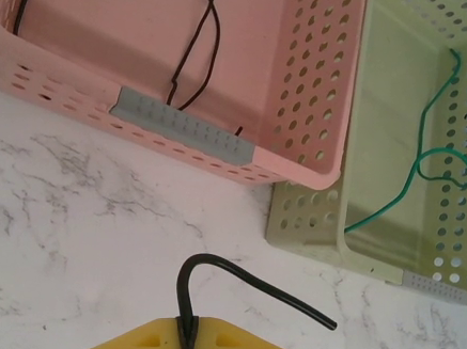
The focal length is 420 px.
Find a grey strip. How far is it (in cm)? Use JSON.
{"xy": [139, 109], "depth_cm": 19.8}
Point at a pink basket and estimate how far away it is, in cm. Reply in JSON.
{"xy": [106, 31], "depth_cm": 27.8}
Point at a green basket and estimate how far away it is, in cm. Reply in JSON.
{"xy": [446, 244], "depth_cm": 39.8}
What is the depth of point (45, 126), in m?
0.258
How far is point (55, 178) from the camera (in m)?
0.259
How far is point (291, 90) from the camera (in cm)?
31.3
